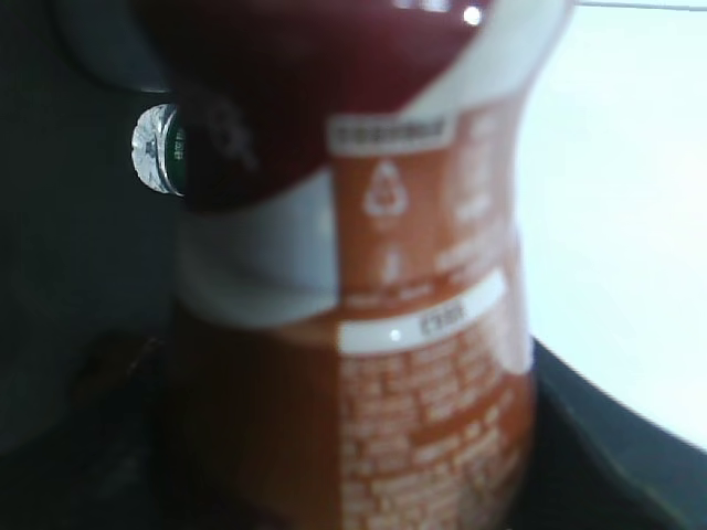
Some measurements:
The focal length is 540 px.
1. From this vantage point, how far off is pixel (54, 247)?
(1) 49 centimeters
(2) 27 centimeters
(2) 27 centimeters
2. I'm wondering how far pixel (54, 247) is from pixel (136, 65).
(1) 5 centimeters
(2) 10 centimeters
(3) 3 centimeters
(2) 10 centimeters
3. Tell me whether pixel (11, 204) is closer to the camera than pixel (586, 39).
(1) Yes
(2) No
(1) Yes
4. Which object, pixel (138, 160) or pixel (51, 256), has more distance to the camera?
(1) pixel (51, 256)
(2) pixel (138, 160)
(2) pixel (138, 160)
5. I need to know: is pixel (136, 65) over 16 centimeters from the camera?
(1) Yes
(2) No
(1) Yes
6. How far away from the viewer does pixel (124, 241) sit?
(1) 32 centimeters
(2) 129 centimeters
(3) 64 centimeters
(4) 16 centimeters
(1) 32 centimeters
